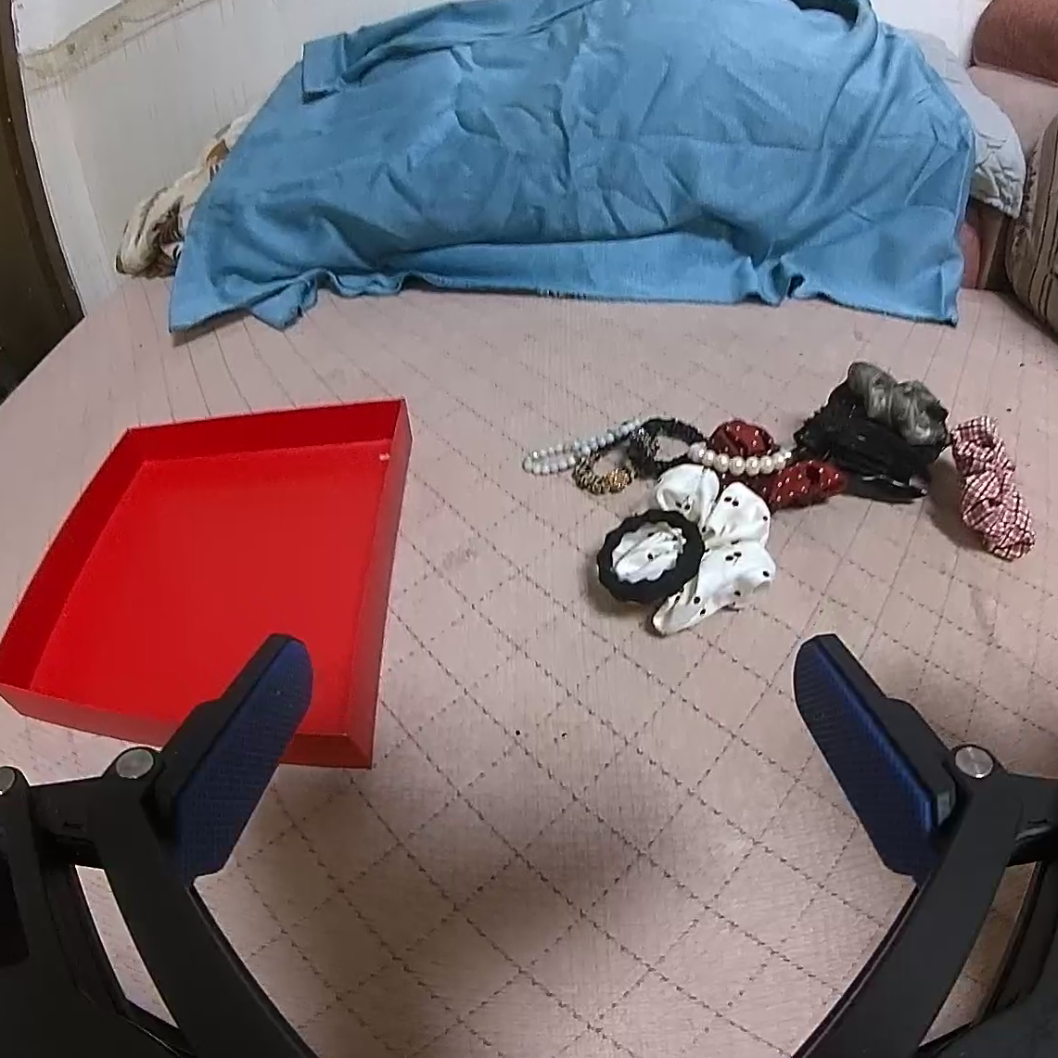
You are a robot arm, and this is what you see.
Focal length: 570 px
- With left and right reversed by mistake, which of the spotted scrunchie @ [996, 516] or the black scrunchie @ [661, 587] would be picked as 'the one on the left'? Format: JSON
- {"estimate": "the spotted scrunchie"}
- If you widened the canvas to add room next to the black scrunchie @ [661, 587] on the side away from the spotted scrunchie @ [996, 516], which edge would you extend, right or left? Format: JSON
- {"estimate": "left"}
